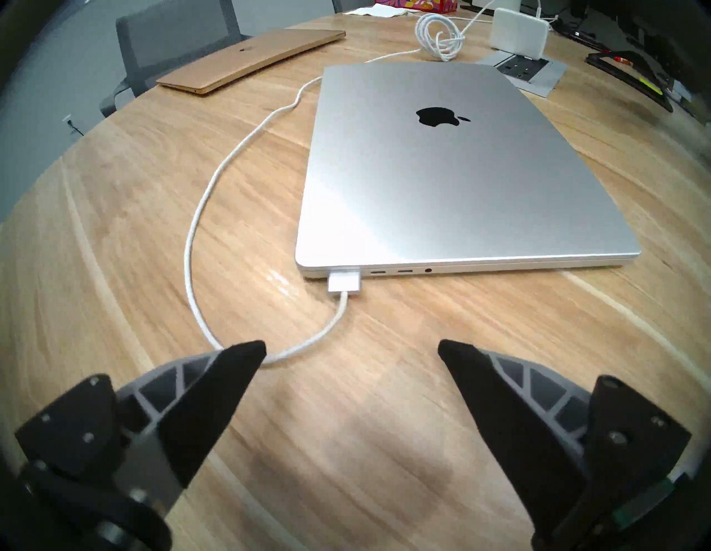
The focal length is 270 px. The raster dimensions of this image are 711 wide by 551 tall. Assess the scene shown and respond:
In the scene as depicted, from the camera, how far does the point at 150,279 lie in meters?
0.17

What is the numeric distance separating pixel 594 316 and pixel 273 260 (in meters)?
0.20

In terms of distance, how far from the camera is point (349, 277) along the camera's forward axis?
0.15m

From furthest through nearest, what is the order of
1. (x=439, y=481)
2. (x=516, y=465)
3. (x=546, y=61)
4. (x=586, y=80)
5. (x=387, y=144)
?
(x=546, y=61), (x=586, y=80), (x=387, y=144), (x=439, y=481), (x=516, y=465)

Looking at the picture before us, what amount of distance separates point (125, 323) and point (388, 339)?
163mm

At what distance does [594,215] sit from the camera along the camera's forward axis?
15.6 centimetres

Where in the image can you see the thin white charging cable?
(200, 207)

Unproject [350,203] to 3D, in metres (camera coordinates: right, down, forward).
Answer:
(-0.002, -0.045, 0.169)

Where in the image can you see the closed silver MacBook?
(442, 173)

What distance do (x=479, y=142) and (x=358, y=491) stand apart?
0.24m

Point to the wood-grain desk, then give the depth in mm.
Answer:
(345, 442), 113 mm

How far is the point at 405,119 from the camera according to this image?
0.22m

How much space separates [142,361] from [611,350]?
0.26 meters

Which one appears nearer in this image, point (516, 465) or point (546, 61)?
point (516, 465)

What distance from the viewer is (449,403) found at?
4.71 inches

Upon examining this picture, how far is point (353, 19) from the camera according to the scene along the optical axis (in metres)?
0.57

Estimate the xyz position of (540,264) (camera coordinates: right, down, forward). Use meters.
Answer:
(0.109, -0.006, 0.148)

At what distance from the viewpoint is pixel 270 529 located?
0.09m

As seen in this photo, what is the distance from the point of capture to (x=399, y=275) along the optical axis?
0.16 m
